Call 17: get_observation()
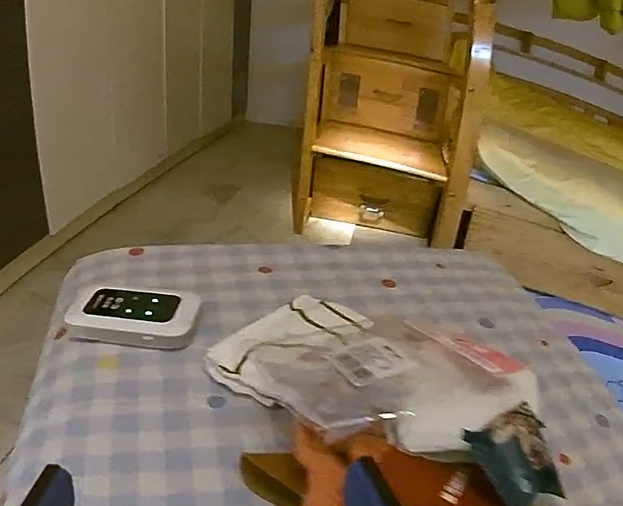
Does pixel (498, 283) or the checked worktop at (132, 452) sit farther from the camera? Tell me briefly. Pixel (498, 283).
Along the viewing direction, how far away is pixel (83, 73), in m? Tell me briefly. Its depth is about 1.23 m.
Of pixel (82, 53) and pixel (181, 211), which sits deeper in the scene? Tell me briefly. Pixel (181, 211) is deeper.
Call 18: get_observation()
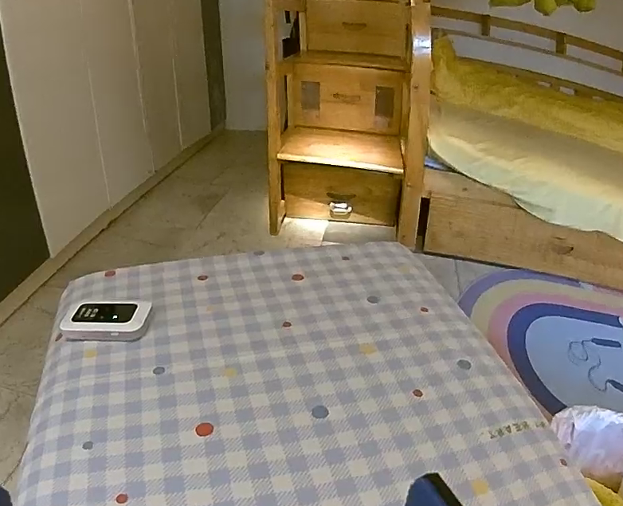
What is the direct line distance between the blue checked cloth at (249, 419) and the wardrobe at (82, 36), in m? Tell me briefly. 1.49 m
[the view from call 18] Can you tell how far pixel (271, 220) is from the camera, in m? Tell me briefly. Approximately 1.66 m.
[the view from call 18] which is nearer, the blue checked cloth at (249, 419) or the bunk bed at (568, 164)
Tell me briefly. Going with the blue checked cloth.
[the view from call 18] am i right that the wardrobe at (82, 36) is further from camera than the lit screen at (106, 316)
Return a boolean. true
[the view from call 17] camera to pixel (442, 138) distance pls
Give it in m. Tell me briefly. I'd say 1.62 m.
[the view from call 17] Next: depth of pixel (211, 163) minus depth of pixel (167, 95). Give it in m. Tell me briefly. 0.28 m farther.
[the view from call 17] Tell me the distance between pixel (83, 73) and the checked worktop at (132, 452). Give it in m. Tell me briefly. Around 1.29 m.
